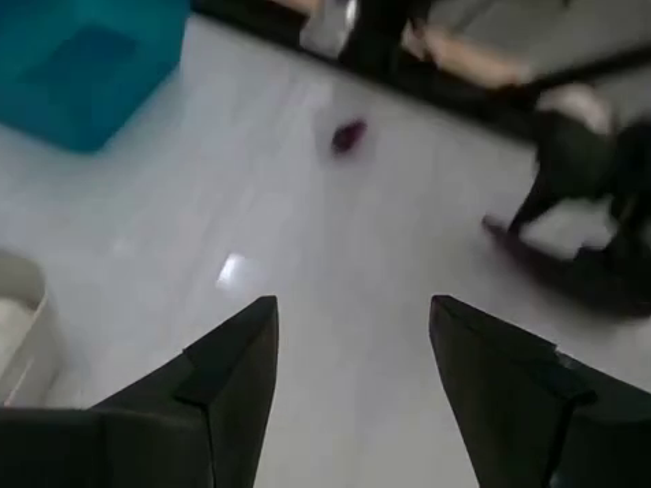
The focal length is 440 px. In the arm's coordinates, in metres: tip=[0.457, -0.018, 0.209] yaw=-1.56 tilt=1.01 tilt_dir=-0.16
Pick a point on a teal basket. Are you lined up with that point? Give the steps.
Teal basket: at (56, 59)
Where the gripper would land, going straight down: (247, 474)
Gap right in the image ~ -0.215 m
Gap up in the image ~ 0.345 m
Image right, in the arm's axes = (cos(yaw), sin(yaw)) = (cos(-1.56), sin(-1.56)) = (0.011, -1.000)
Image up, in the arm's axes = (-sin(yaw), cos(yaw)) = (1.000, 0.011)
Move = gap right * image right + gap up * image up = -0.215 * (0.011, -1.000) + 0.345 * (1.000, 0.011) = (0.343, 0.219) m
New position = tip + move = (0.457, -0.018) + (0.343, 0.219) = (0.800, 0.201) m
Length of the move = sqrt(0.343**2 + 0.219**2) = 0.407 m
Lined up (within 0.02 m)? 0.407 >= 0.02, so no
